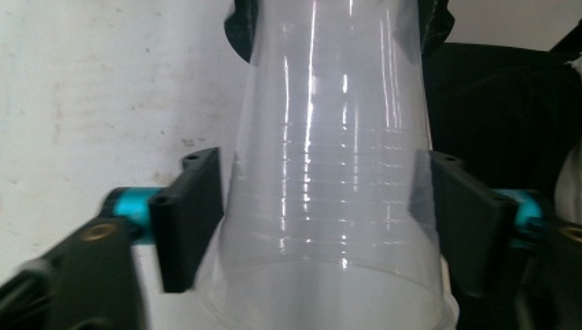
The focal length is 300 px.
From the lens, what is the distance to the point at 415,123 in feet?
0.370

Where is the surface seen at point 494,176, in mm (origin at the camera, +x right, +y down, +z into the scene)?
(228, 13, 331)

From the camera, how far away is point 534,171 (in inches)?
12.95

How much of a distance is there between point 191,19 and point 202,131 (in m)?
0.095

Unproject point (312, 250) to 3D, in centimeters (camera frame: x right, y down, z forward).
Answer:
(0.7, 2.8, 9.8)

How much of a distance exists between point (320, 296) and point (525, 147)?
1.136 feet

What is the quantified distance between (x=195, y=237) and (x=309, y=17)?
9.3cm

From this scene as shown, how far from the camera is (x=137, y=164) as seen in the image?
8.31 inches

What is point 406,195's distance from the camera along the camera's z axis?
97mm

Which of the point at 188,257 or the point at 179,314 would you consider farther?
the point at 179,314

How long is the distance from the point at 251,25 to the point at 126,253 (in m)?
0.120

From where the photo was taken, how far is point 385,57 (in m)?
0.116

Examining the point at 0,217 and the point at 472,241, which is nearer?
the point at 472,241

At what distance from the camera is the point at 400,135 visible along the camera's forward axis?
10.8 cm

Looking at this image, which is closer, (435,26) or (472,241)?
(472,241)

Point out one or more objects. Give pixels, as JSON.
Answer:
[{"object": "clear cup", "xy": [330, 171]}]

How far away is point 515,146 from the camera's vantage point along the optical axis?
0.327 meters

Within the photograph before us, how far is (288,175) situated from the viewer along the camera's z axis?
10.6 centimetres
